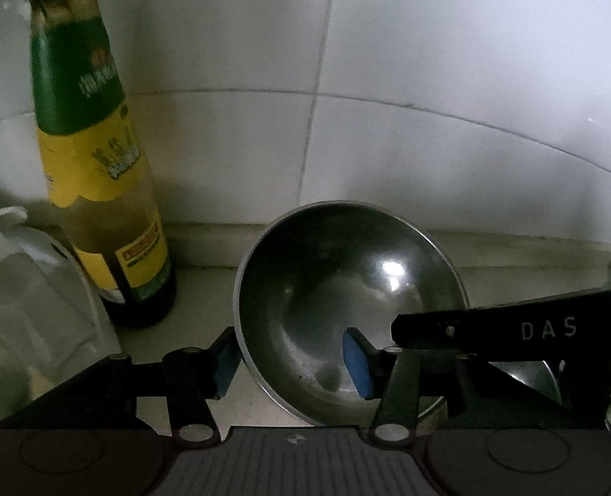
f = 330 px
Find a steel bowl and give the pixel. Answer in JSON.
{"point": [341, 295]}
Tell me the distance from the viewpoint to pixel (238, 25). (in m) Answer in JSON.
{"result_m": 0.163}
